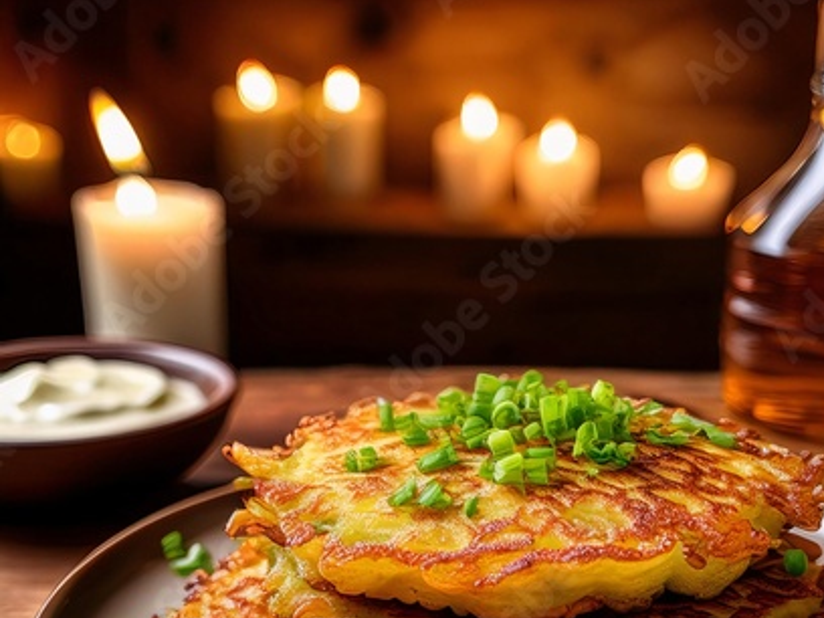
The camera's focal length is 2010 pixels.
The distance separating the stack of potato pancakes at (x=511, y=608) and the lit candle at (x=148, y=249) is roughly 431 millimeters.
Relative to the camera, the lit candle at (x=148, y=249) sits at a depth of 834 millimeters.
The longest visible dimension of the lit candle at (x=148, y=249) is 112 millimeters.
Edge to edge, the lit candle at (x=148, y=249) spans 63 millimeters.
